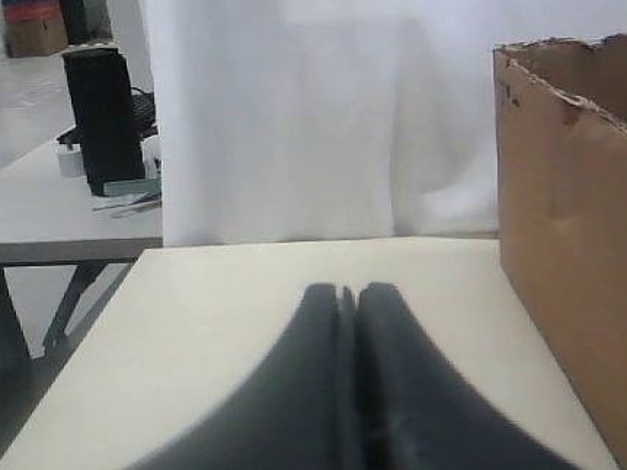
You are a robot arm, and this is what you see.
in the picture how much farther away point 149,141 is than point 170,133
40.0 centimetres
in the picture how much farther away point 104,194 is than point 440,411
91.3 centimetres
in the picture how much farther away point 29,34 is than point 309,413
541.7 centimetres
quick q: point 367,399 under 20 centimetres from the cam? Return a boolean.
true
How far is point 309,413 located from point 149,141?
108.0 centimetres
